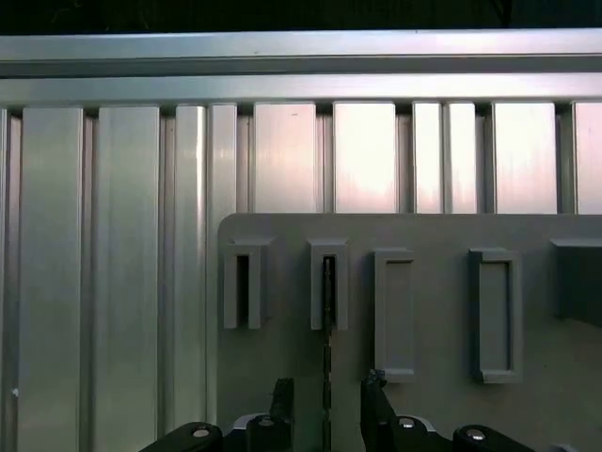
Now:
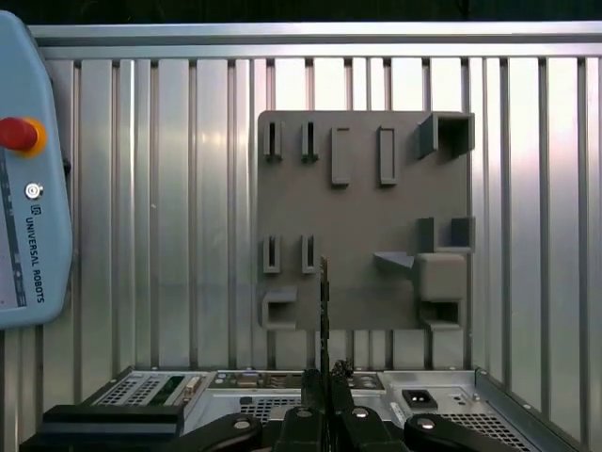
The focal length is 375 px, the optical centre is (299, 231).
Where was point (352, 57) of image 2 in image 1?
[412, 101]
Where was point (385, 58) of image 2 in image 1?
[478, 103]
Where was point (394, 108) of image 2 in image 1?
[500, 206]
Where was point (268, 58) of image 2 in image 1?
[242, 103]
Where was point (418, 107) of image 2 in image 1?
[548, 204]
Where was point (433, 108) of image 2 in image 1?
[579, 206]
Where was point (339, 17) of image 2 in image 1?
[354, 23]
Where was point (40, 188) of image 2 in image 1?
out of view
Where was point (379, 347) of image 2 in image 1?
out of view
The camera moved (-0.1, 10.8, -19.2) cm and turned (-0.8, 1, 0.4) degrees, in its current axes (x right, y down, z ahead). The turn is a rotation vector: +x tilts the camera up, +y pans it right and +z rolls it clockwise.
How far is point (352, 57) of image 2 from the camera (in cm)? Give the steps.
In image 1: (412, 101)
Lens distortion: small
Corrected for the turn = (412, 101) rotated by (0.8, -1, -0.4) degrees = (405, 95)
Parallax in x = 405 − 352 = 53 px
Pixels from centre = 405 − 299 = 106 px
Depth = (focal length × move right − pixels from centre × move ahead) ÷ parallax = (375 × (-0.1) − 106 × (-19.2)) ÷ 53 = (-37.5 − (-2035.2)) ÷ 53 = 1997.7 ÷ 53 = 37.7 cm
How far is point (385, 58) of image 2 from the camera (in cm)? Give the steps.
In image 1: (478, 103)
Lens distortion: small
Corrected for the turn = (478, 103) rotated by (0.8, -1, -0.4) degrees = (470, 97)
Parallax in x = 470 − 385 = 85 px
Pixels from centre = 470 − 299 = 171 px
Depth = (focal length × move right − pixels from centre × move ahead) ÷ parallax = (375 × (-0.1) − 171 × (-19.2)) ÷ 85 = (-37.5 − (-3283.2)) ÷ 85 = 3245.7 ÷ 85 = 38.2 cm
